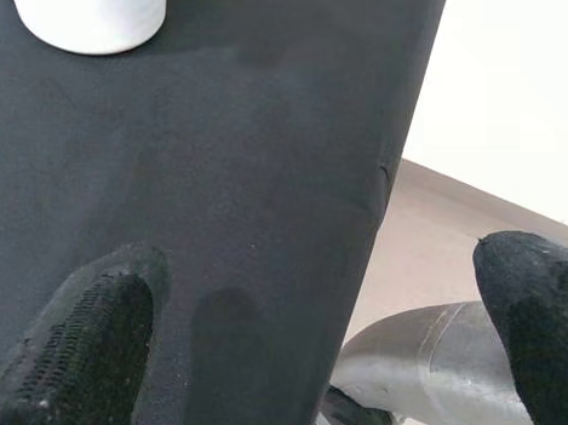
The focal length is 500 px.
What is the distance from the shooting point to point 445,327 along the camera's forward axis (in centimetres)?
40.1

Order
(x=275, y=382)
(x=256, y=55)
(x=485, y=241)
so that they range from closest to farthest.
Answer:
(x=485, y=241), (x=275, y=382), (x=256, y=55)

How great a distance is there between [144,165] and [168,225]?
2.7 cm

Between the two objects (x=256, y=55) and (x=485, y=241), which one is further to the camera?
(x=256, y=55)

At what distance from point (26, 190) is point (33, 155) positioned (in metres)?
0.01

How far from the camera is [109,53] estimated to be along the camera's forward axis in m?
0.21

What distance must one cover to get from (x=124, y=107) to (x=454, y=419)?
1.089 ft

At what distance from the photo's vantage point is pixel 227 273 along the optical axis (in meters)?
0.17

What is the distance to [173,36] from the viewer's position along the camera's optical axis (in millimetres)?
219

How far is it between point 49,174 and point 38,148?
0.01m

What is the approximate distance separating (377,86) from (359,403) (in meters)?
0.38

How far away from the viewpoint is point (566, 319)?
2.86 inches

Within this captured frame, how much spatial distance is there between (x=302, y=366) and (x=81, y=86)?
0.14 meters

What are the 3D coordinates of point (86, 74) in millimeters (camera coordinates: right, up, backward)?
(-80, 56, -203)

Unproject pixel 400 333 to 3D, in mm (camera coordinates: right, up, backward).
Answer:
(105, -110, -447)

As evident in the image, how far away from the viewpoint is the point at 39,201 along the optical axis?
176 millimetres

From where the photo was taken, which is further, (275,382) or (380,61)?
(380,61)

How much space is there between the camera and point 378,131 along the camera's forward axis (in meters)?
0.22

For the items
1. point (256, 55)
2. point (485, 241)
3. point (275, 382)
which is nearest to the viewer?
point (485, 241)

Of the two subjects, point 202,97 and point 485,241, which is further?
point 202,97

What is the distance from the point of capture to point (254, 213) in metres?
0.19

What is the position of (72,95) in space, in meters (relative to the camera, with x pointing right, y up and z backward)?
(-0.083, 0.046, -0.197)

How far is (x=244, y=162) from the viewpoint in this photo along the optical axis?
0.644ft
